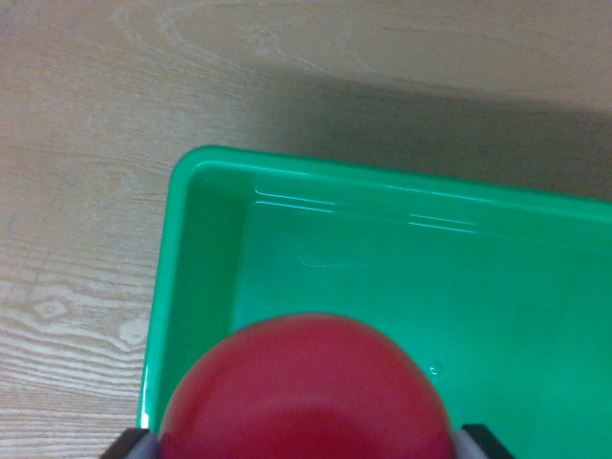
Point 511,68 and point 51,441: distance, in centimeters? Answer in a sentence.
That's roughly 48.5cm.
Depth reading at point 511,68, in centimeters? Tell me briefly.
About 45.8cm.
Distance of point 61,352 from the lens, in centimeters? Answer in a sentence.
It's 49.4cm away.
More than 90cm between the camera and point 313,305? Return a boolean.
false
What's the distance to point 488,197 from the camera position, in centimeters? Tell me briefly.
34.0cm or so.
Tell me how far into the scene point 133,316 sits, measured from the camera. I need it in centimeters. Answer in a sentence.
That's 48.9cm.
